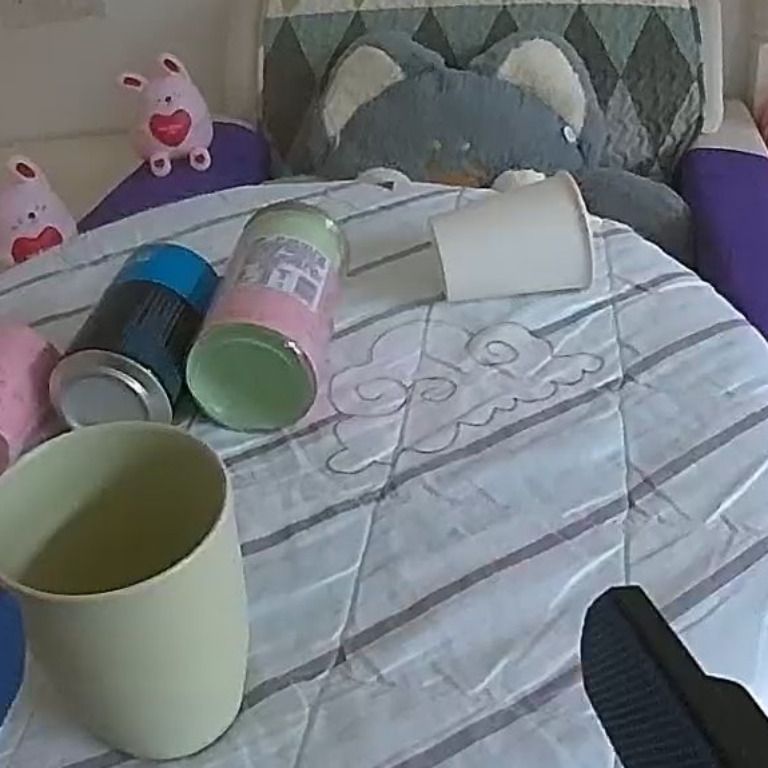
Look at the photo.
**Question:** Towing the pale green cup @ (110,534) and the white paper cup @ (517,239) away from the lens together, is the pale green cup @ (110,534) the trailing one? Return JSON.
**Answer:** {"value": "yes"}

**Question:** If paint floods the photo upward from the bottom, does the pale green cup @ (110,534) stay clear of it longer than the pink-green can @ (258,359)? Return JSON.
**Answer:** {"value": "no"}

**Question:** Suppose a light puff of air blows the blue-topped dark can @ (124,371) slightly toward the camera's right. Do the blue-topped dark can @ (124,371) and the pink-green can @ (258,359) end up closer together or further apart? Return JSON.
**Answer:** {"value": "closer together"}

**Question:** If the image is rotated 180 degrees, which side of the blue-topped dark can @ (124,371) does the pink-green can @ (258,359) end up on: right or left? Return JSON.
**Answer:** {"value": "left"}

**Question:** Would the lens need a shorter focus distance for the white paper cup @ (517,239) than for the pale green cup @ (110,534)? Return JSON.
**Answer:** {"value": "no"}

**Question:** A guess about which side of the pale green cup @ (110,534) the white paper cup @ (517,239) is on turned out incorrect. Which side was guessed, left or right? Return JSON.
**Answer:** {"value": "left"}

